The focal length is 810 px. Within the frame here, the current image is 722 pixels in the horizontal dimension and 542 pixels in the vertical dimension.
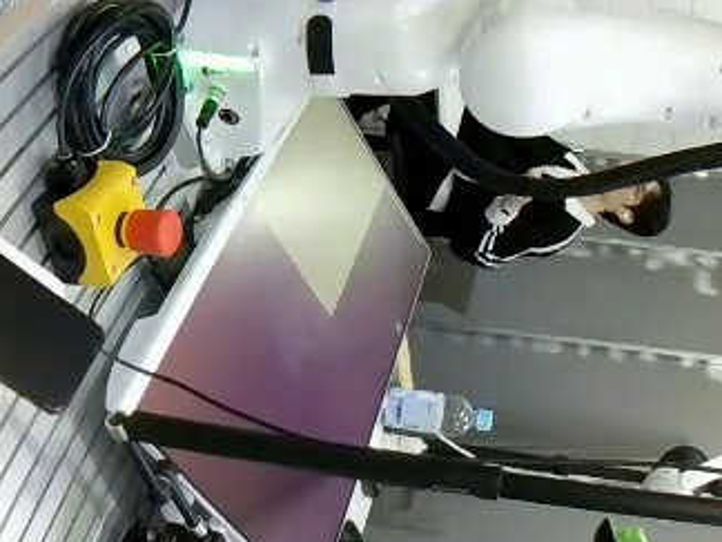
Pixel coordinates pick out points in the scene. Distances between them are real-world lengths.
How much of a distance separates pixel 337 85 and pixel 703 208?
3.247 meters

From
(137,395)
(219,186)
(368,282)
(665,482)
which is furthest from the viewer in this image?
(665,482)

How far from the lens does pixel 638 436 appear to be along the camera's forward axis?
9.165 ft

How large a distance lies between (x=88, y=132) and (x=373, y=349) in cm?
51.6

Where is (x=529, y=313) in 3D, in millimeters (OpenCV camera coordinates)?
(680, 165, 3203)

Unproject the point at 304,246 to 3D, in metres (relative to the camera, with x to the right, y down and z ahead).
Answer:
(-0.065, -0.029, 0.924)

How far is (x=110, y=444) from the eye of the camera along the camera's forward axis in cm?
70.7

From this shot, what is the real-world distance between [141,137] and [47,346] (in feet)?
0.951

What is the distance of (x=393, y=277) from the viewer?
1.106 m

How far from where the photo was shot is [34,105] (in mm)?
582

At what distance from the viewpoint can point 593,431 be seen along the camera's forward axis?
9.244 feet

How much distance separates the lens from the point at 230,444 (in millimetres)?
539

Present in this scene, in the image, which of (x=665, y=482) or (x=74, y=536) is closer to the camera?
(x=74, y=536)

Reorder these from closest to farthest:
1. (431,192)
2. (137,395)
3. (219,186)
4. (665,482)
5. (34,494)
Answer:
(34,494), (137,395), (219,186), (665,482), (431,192)

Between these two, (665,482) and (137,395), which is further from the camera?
(665,482)

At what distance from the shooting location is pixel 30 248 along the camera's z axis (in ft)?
1.934

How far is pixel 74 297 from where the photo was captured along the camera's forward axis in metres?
0.642

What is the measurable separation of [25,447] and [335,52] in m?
0.436

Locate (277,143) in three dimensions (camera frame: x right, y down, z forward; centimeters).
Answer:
(-9.2, -14.3, 88.9)

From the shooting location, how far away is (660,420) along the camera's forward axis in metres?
2.821

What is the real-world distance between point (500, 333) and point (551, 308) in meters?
0.247

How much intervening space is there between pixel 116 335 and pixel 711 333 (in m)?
2.881

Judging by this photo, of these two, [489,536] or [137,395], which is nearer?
[137,395]
